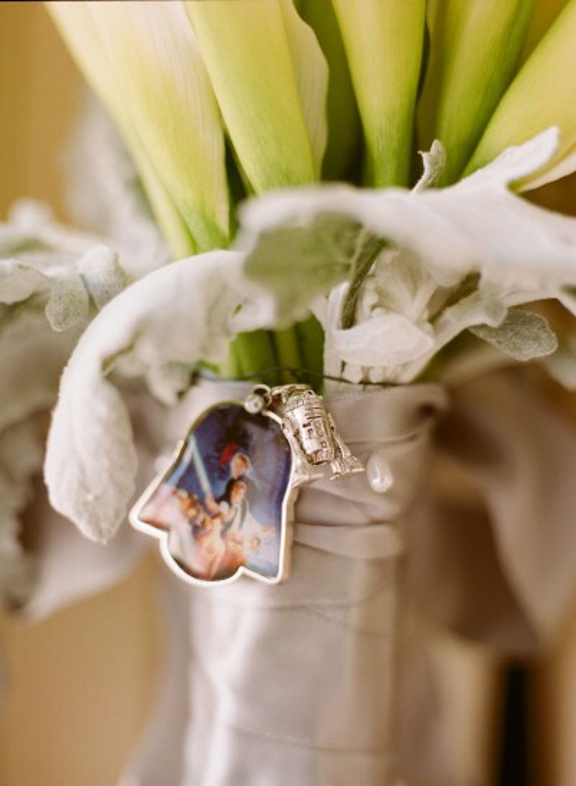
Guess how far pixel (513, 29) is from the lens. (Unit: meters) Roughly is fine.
Approximately 0.20m.
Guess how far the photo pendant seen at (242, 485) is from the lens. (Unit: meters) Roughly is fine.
Approximately 0.21m.
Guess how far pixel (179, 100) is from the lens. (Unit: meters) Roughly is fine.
Approximately 0.20m.
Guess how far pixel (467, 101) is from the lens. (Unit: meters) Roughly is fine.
Approximately 0.21m.
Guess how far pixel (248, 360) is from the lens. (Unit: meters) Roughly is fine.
Approximately 0.22m.
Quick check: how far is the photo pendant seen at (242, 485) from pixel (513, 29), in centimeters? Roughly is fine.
Approximately 9cm.
